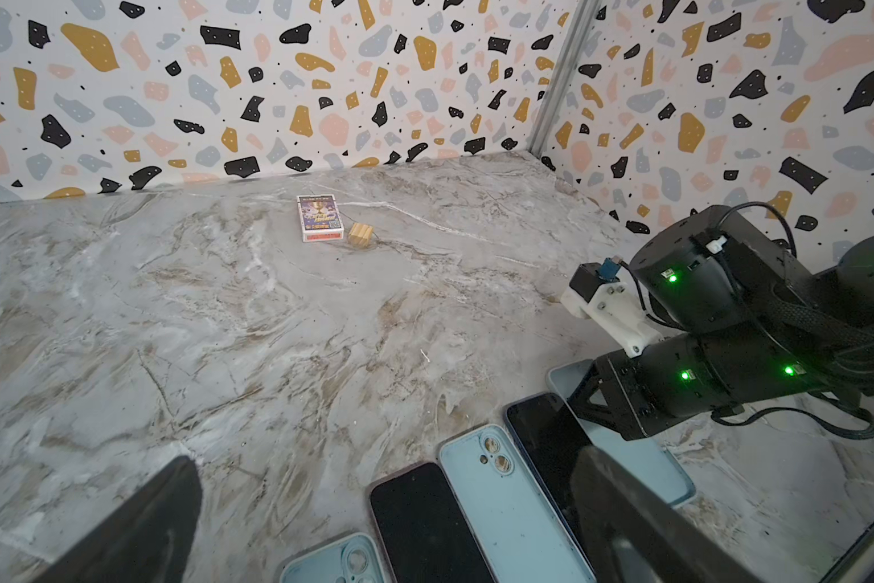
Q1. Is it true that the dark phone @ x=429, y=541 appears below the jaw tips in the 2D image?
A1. yes

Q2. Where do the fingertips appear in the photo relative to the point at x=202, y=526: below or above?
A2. above

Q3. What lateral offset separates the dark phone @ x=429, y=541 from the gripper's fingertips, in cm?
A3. right by 3.7 cm

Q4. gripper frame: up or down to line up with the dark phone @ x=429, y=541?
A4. down

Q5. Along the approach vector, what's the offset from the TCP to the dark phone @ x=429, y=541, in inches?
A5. 4.7 in

